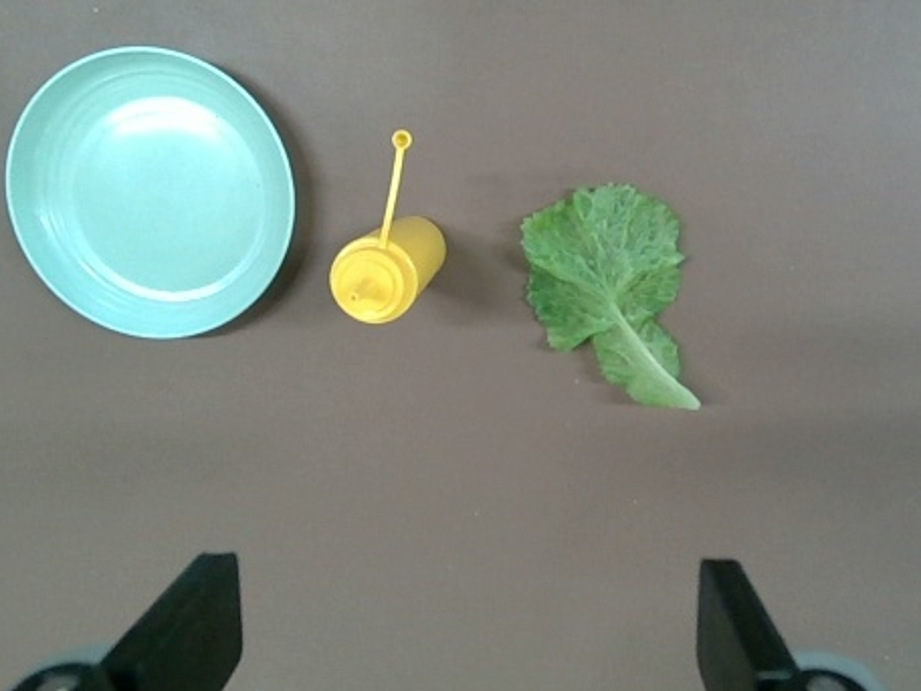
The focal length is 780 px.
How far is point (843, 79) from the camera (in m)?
0.537
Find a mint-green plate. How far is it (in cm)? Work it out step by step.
Location: (150, 192)
Opposite edges: (151, 47), (151, 338)
Span in pixels = 338 - 47 = 291 px
Real span: about 19.9 cm
Depth = focal length * real span / span in pixels = 780 * 19.9 / 291 = 53.3 cm
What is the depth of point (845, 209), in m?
0.553
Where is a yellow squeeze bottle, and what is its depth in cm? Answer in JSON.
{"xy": [386, 269], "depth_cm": 41.1}
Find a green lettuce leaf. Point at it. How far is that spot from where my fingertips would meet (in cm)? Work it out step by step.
Where the fingertips would meet: pixel (477, 577), depth: about 16.4 cm
Green lettuce leaf: pixel (604, 277), depth: about 54.2 cm
Forward = object depth - fingertip depth = 54.2 - 16.4 = 37.8 cm
Right of the fingertips: about 6.4 cm
Down from the fingertips: about -7.0 cm
Total distance = sqrt(forward^2 + right^2 + down^2) = sqrt(37.8^2 + 6.4^2 + (-7.0)^2) = 39.0 cm
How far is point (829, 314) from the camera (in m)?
0.566
